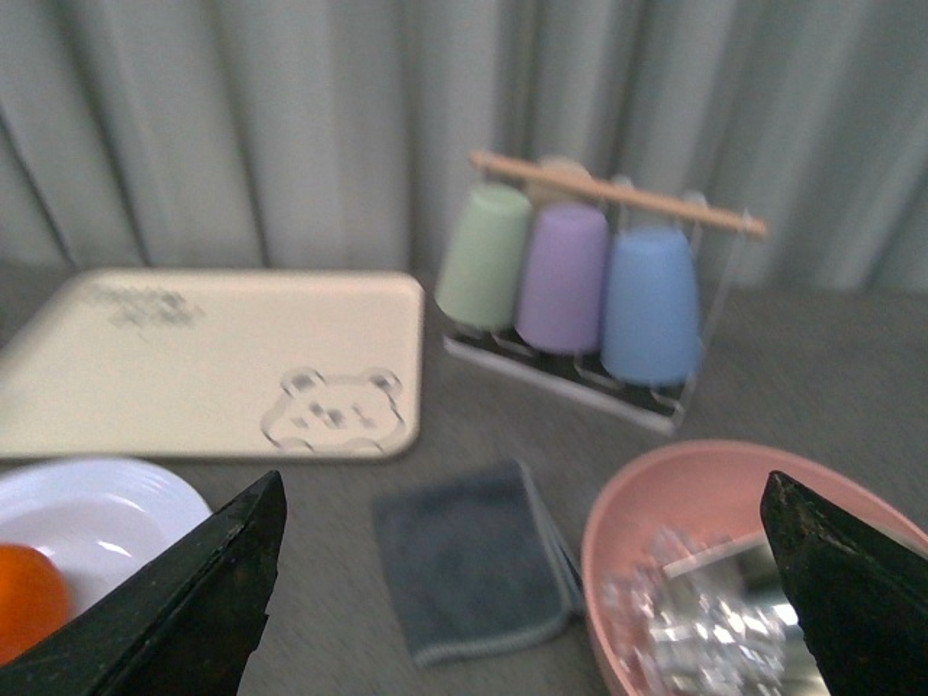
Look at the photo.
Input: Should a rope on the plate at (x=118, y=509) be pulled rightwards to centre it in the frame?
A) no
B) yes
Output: B
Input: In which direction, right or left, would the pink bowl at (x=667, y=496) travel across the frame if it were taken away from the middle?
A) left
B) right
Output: B
